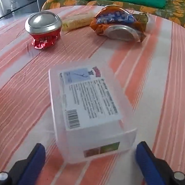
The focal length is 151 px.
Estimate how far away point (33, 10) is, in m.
1.780
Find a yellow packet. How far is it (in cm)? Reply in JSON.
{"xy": [76, 20], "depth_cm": 25.7}
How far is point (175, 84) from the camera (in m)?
0.166
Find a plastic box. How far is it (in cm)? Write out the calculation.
Pixel: (87, 105)
Opposite edges: (52, 116), (128, 102)
Apparent size = √((128 - 52)² + (116 - 102)²) = 77 px
True size ≈ 5.8 cm
Depth = focal length · true size / apparent size = 151 · 5.8 / 77 = 11.4 cm
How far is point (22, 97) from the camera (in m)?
0.163
